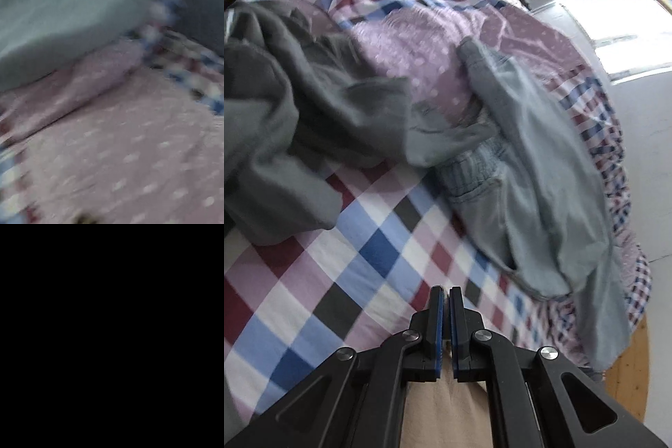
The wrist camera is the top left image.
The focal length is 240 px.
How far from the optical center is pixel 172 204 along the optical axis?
0.196 metres

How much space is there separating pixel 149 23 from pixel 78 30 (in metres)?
0.115

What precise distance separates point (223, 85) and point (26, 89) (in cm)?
30.7

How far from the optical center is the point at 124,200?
0.685ft

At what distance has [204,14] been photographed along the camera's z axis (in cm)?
42.6

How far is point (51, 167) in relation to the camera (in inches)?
10.32

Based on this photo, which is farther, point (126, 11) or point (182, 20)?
point (182, 20)

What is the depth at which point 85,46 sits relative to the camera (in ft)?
1.174

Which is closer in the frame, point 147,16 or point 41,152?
point 41,152

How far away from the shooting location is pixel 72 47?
35.5cm

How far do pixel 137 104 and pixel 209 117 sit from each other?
10.0 cm

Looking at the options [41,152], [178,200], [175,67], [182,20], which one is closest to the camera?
[178,200]

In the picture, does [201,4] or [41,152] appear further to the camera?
[201,4]

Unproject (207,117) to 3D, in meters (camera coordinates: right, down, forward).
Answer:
(0.121, 0.001, 0.286)

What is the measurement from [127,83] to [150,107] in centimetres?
7.5

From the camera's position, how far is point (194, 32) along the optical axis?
1.499 feet

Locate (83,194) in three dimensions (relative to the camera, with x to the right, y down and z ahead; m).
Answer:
(-0.026, 0.081, 0.222)

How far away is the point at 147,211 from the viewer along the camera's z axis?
0.195m

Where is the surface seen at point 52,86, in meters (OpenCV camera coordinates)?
(-0.092, -0.042, 0.370)

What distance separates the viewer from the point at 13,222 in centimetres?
21.2

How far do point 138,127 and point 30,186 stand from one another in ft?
0.474

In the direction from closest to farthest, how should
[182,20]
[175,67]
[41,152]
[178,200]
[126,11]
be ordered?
[178,200]
[41,152]
[126,11]
[175,67]
[182,20]

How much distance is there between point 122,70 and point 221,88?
153mm
